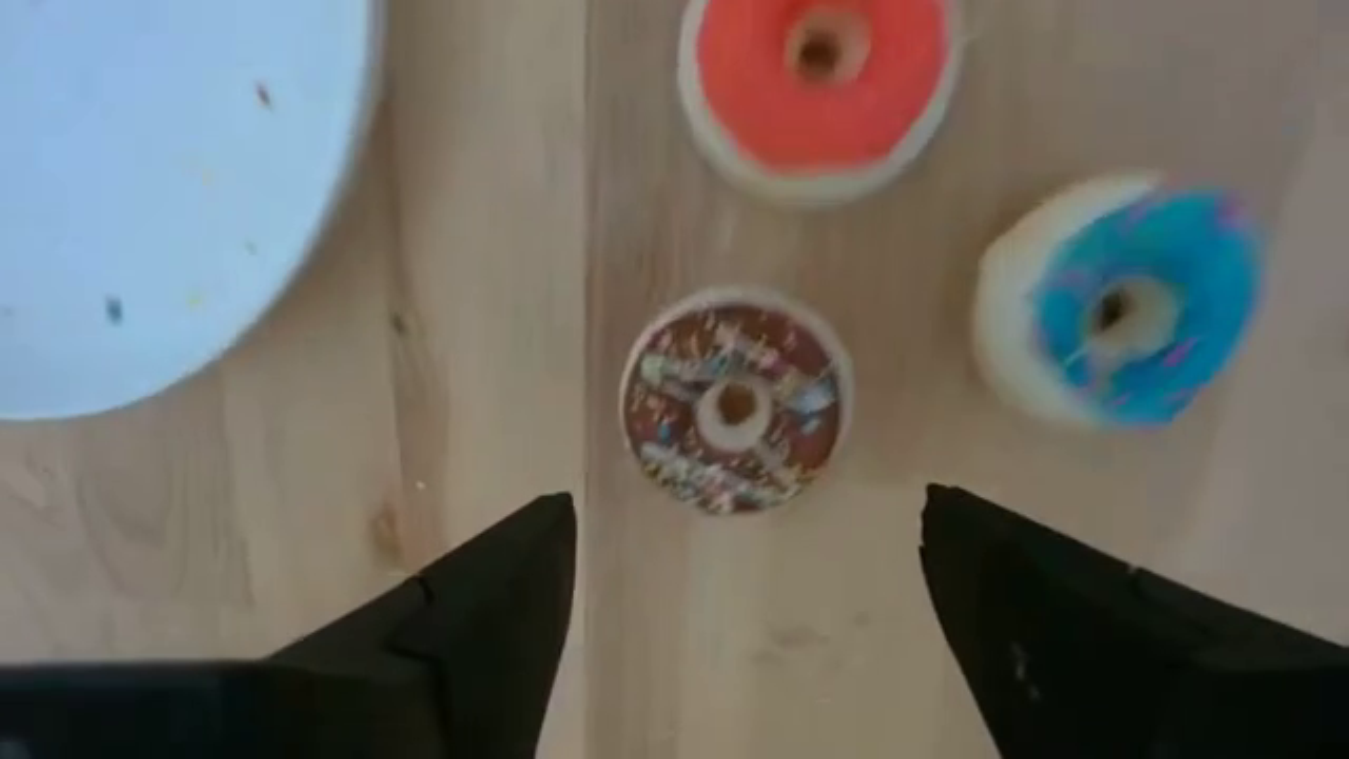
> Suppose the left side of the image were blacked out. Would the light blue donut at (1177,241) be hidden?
No.
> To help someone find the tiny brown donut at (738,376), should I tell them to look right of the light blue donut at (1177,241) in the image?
No.
